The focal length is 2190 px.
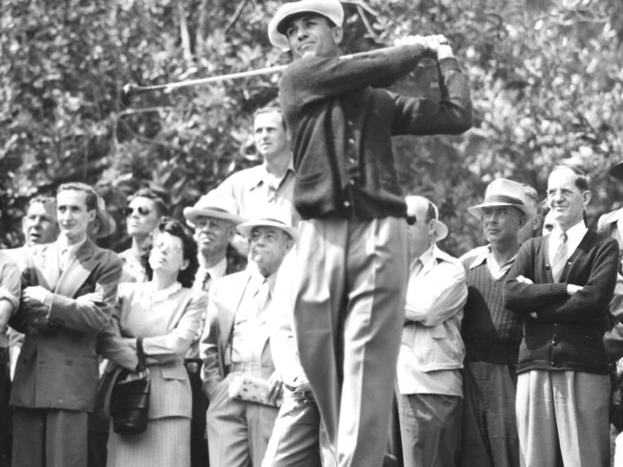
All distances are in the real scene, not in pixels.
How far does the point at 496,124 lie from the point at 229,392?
31.2 ft

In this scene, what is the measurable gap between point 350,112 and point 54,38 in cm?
1332

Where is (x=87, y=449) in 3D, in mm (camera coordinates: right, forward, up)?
(-1627, 15902, -1575)

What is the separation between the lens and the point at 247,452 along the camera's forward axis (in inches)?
578

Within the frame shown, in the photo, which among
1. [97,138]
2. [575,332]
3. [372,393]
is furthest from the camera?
[97,138]

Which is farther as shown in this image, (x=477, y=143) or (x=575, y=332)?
(x=477, y=143)

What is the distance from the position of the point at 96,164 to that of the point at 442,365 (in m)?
9.00

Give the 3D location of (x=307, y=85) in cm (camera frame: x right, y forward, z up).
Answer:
(-2, 1021, 69)

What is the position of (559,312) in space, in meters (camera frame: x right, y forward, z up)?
(1.54, 13.57, -0.49)

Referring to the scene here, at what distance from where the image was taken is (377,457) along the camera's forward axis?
9.98 metres

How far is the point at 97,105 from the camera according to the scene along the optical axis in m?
23.2

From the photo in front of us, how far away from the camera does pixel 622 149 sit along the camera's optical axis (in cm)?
2343

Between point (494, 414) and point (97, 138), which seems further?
point (97, 138)

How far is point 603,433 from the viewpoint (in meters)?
13.5

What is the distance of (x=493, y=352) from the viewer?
14.5 meters

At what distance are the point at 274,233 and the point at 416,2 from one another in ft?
25.9

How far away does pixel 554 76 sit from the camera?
2376 centimetres

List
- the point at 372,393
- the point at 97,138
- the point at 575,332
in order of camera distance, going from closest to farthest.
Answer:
the point at 372,393, the point at 575,332, the point at 97,138

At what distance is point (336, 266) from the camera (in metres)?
10.1

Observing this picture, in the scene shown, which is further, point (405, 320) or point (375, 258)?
point (405, 320)

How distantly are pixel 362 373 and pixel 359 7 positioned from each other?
41.7 feet

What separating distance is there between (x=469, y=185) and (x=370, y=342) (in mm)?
12842

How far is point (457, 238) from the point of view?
21.5 m
